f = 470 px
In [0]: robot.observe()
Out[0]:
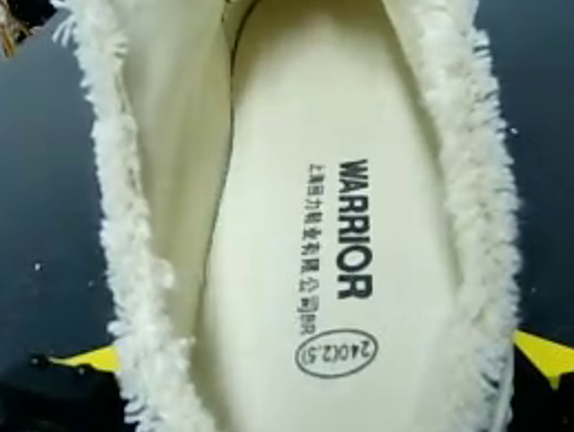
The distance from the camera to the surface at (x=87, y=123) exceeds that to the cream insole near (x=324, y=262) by 12 centimetres.
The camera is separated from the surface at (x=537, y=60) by 19 centimetres.
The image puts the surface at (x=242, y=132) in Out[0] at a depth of 14 centimetres.
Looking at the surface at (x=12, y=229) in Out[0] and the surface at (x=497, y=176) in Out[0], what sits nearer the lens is the surface at (x=497, y=176) in Out[0].
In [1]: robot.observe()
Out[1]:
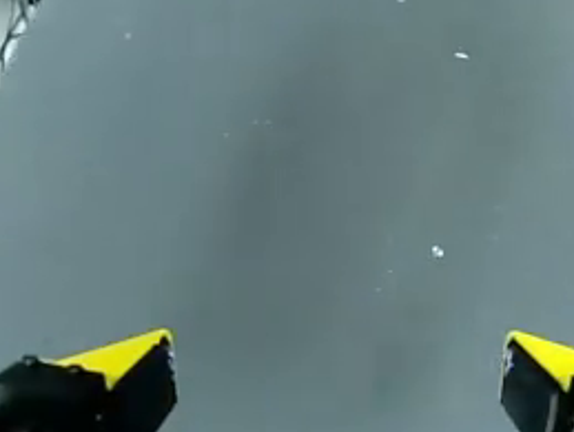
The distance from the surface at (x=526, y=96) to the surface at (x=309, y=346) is 17 centimetres.
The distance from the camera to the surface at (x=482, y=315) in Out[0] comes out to 7 centimetres.
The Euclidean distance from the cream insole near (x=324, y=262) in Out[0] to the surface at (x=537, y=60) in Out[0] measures 16 centimetres.
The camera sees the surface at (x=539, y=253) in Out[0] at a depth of 12 centimetres.
